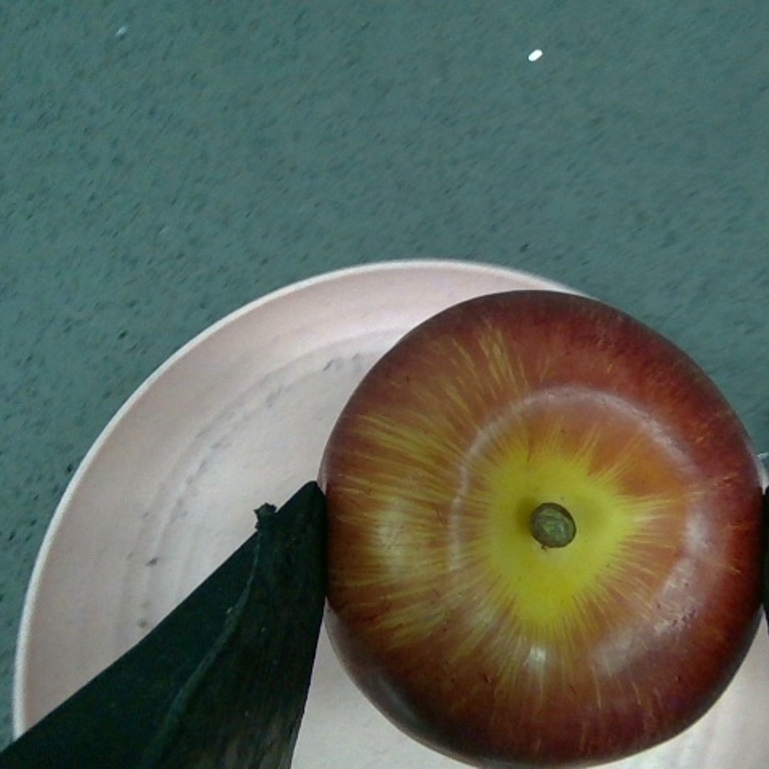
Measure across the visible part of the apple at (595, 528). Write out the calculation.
Real size ≈ 6.4 cm
Endpoints: (329, 528), (761, 528)
Apparent size = 761 - 329 = 432 px
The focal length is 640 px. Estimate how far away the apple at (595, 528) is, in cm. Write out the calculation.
Depth = focal length × real size / apparent size = 640 × 6.4 / 432 = 9.5 cm
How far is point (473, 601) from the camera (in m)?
0.087
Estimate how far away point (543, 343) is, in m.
0.096
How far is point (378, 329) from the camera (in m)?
0.220
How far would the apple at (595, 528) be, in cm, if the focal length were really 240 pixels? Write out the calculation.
Depth = focal length × real size / apparent size = 240 × 6.4 / 432 = 3.6 cm
